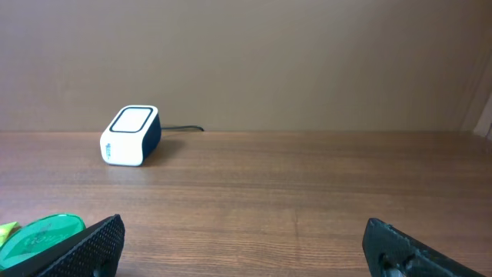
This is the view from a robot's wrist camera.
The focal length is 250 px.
> How far is the small white barcode scanner in front of your fingers, counting only the direction they point? No need to be exact.
Close to 361 millimetres.
> Lateral shift needed to align the end effector with the small white barcode scanner? No need to be exact.
219 millimetres left to line up with the small white barcode scanner.
